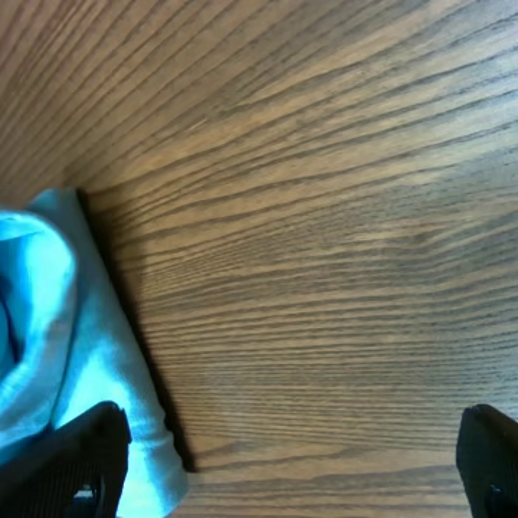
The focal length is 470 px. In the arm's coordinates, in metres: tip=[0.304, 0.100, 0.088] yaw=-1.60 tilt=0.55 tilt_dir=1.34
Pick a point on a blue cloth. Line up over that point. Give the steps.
Blue cloth: at (3, 266)
Where the gripper would land: (429, 278)
Offset right in the image ≈ -0.225 m
Offset up in the image ≈ -0.025 m, ignoring height (the point only appears above the landing spot because of the viewpoint)
Image right, in the arm's axes = (cos(yaw), sin(yaw)) = (cos(-1.60), sin(-1.60)) = (-0.029, -1.000)
Image up, in the arm's axes = (-sin(yaw), cos(yaw)) = (1.000, -0.029)
Move = offset right * image right + offset up * image up = -0.225 * (-0.029, -1.000) + (-0.025) * (1.000, -0.029) = (-0.018, 0.226) m
Target = tip + move = (0.304, 0.100) + (-0.018, 0.226) = (0.286, 0.326) m
Distance to move = sqrt((-0.018)^2 + 0.226^2) = 0.227 m
Lined up before the move (within 0.02 m)? 0.227 >= 0.02, so no
